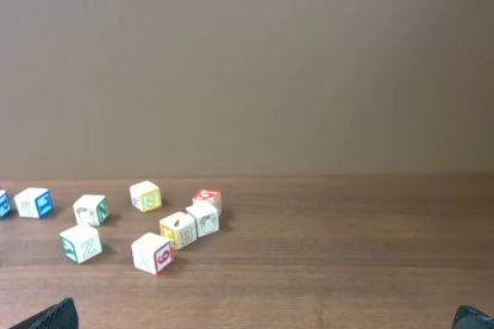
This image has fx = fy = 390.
Q: If the cream cube at column 81, row 242 must end up exactly halfway across the photo, which way does it travel, right or left?
A: Right
Q: Which way should the cream cube at column 81, row 242 slide to reach the nearer side edge of the photo, left or right?
A: Left
